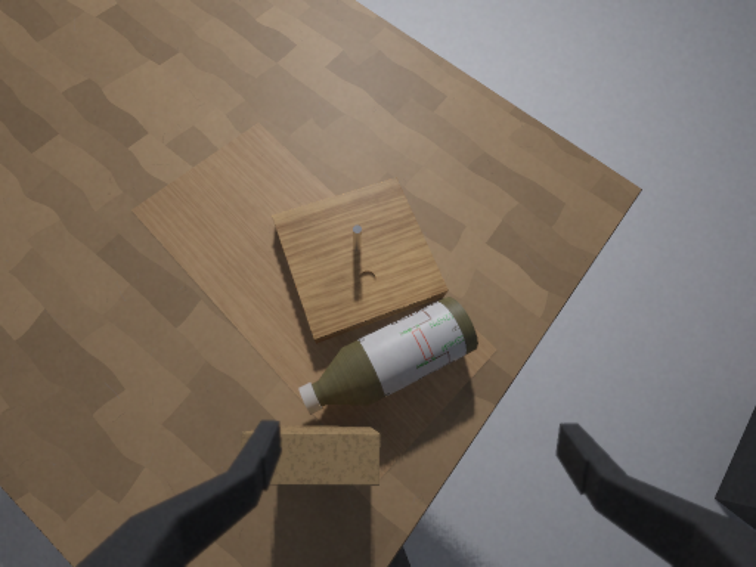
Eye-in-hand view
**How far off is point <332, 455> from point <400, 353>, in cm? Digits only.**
15

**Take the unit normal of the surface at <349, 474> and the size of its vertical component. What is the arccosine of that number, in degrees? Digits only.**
0

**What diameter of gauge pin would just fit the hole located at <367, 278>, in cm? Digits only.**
2

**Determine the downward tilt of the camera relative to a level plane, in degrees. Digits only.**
71

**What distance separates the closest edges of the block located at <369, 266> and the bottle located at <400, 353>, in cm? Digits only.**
1

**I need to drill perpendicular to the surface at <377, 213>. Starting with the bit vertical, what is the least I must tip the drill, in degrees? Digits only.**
0

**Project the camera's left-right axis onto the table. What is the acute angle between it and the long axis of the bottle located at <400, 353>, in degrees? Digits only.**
27

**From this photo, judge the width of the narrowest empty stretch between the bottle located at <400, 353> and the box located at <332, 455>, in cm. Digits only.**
1

